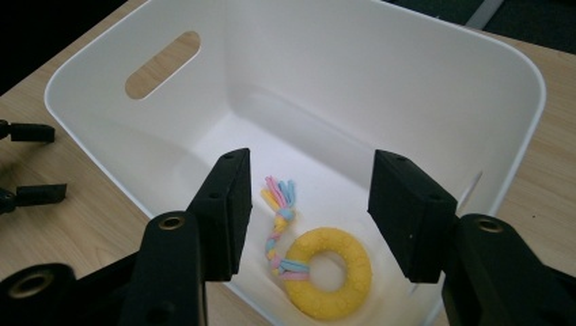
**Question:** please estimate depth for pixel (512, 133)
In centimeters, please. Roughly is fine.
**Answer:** 16 cm.

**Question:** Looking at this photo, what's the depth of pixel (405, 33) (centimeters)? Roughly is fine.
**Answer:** 19 cm.

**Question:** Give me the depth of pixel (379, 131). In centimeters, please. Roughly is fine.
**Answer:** 28 cm.

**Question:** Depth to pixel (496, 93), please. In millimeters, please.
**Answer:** 174 mm.

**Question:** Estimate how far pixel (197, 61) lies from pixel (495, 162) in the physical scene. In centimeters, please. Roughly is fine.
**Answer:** 25 cm.

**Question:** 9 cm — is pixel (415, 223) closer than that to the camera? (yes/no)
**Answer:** Yes.

